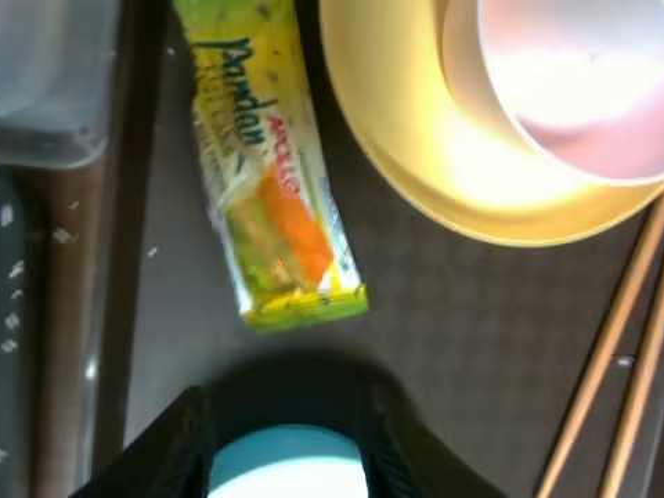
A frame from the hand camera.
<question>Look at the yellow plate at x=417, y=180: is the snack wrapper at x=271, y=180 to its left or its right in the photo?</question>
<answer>Left</answer>
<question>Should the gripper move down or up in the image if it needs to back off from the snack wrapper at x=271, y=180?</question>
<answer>Down</answer>
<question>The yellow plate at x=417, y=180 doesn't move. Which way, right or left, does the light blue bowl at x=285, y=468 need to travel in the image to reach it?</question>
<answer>Right</answer>
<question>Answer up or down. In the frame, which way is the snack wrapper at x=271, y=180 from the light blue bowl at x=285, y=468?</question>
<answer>Up</answer>
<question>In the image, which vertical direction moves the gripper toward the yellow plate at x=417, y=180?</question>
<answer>Up</answer>
